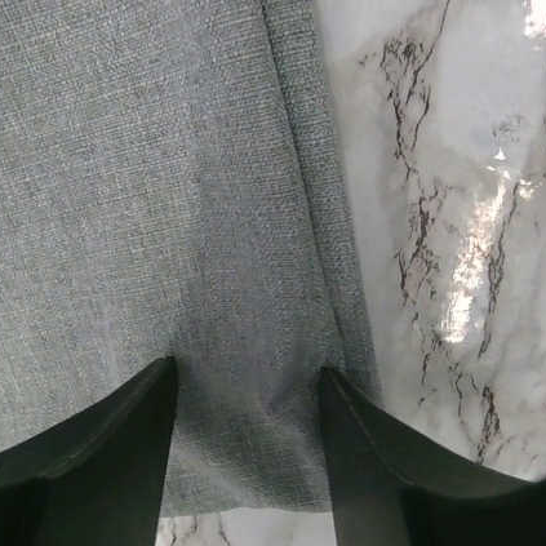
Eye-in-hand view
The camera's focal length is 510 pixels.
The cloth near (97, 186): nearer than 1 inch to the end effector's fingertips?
no

